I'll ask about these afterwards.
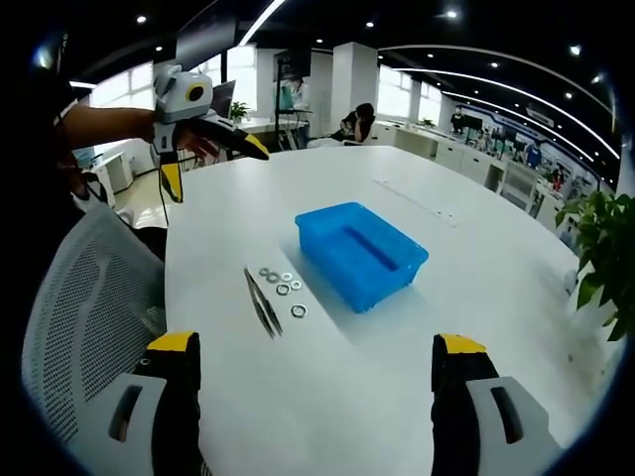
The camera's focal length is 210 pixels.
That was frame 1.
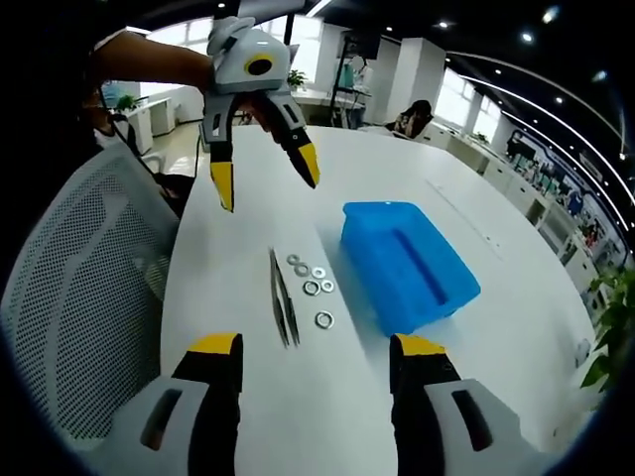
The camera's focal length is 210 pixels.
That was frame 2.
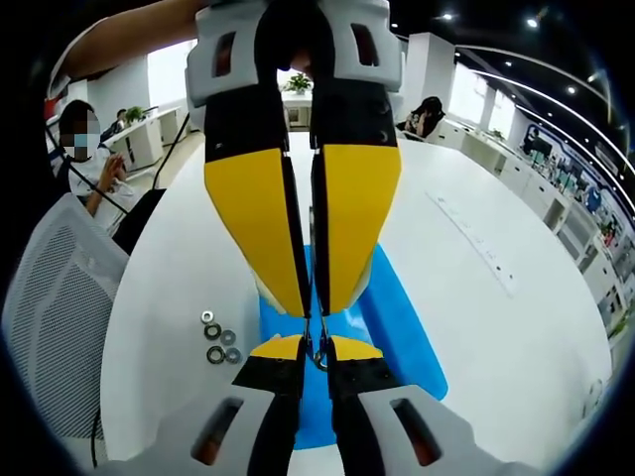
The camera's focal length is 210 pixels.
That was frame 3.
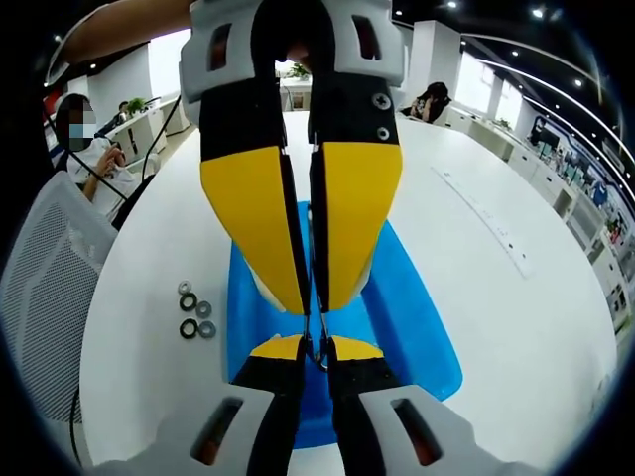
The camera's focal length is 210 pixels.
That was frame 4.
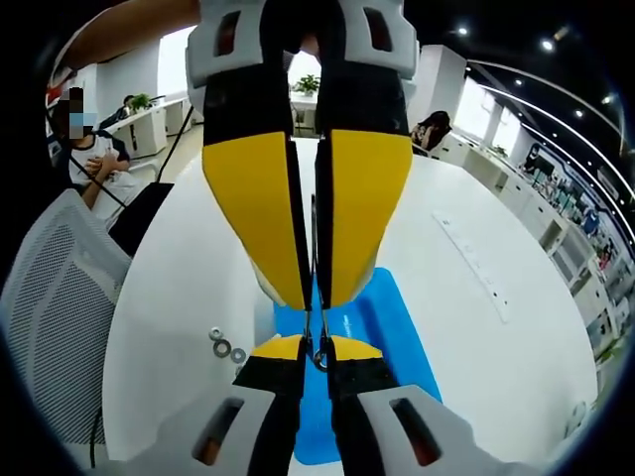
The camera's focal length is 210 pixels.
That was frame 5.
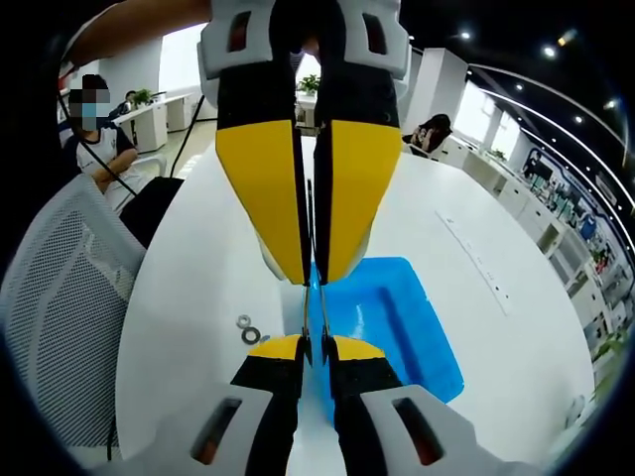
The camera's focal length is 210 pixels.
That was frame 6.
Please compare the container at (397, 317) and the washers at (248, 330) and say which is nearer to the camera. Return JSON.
{"value": "washers"}

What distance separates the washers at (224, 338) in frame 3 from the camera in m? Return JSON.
{"value_m": 0.17}

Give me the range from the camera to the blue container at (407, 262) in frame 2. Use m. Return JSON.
{"value_m": 0.27}

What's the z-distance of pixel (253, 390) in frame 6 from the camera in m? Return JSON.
{"value_m": 0.06}

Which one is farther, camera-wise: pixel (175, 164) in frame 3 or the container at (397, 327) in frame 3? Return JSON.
{"value": "pixel (175, 164) in frame 3"}

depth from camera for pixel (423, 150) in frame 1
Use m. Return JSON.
{"value_m": 2.77}

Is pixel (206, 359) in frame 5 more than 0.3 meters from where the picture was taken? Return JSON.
{"value": false}

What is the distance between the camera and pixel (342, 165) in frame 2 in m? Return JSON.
{"value_m": 0.48}

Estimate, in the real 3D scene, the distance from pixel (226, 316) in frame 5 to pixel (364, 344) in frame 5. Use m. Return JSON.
{"value_m": 0.17}

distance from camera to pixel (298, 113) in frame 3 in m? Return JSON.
{"value_m": 3.10}

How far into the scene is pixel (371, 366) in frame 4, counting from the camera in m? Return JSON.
{"value_m": 0.07}

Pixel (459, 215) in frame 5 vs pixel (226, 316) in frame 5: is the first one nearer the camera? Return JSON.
{"value": false}

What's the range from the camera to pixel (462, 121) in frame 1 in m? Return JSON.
{"value_m": 3.29}

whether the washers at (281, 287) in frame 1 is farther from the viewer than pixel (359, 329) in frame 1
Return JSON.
{"value": true}

